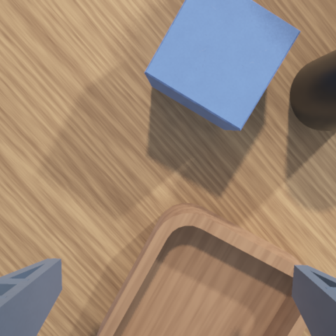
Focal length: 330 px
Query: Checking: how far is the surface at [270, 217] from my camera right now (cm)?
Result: 20.1 centimetres
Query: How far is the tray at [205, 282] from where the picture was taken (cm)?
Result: 20.4 centimetres
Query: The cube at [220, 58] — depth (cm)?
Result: 14.3 centimetres
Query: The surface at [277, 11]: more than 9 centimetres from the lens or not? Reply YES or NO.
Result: YES
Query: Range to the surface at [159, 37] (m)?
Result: 0.190 metres
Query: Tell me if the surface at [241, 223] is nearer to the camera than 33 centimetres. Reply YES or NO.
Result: YES
